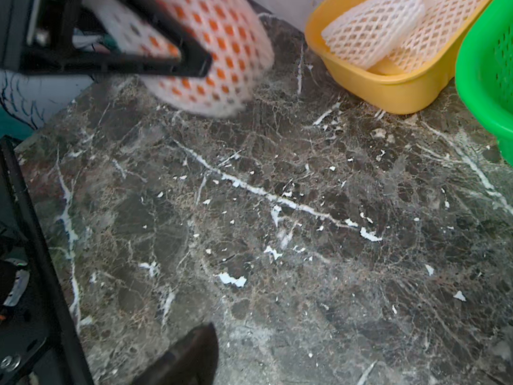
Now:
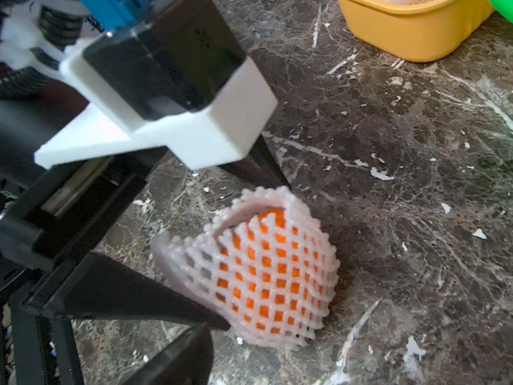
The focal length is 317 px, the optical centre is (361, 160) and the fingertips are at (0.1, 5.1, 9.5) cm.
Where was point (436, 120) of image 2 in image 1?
[418, 177]
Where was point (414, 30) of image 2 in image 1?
[394, 92]
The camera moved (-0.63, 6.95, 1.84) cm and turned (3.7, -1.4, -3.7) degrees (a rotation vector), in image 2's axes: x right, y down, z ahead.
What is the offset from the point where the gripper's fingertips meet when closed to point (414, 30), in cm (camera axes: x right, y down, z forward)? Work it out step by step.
In image 1: (394, 92)
Lens distortion: small
Without the rotation = (394, 92) rotated by (-3.7, 1.4, 3.7) degrees = (405, 115)
Parallax in y = 115 − 30 = 85 px
Pixels from centre = 115 − 160 = -45 px
Depth = (focal length × move down − pixels from centre × move ahead) ÷ parallax = (317 × 6.95 − (-45) × 1.84) ÷ 85 = (2203.15 − (-82.8)) ÷ 85 = 2285.95 ÷ 85 = 26.9 cm
Right of the camera ≈ 4.5 cm
Down from the camera ≈ -10.2 cm
Offset = (right, down, depth) − fingertips = (4.5, -10.2, 26.9) − (0.1, 5.1, 9.5) = (4.4, -15.3, 17.4) cm
Is that point where the fingertips would close? no
